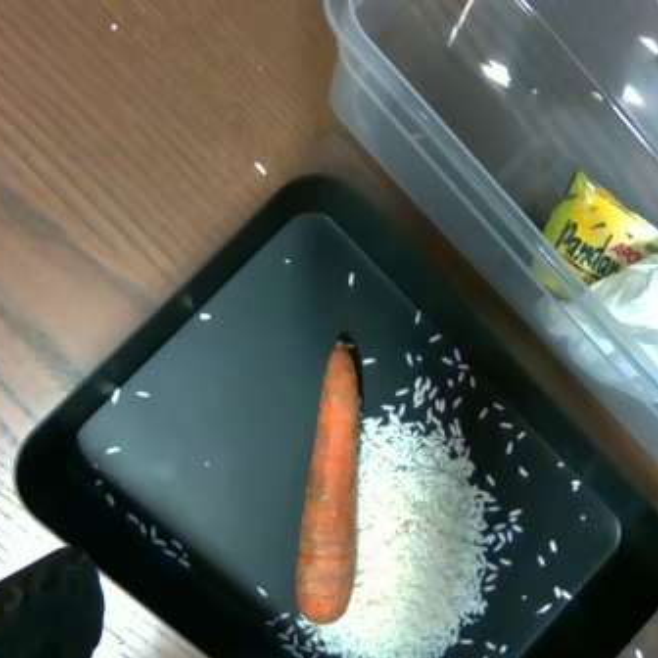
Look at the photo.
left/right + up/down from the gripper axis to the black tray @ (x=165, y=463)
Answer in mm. left by 102; down by 104
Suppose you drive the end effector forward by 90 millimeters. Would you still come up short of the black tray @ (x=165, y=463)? yep
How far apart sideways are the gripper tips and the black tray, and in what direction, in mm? left by 102
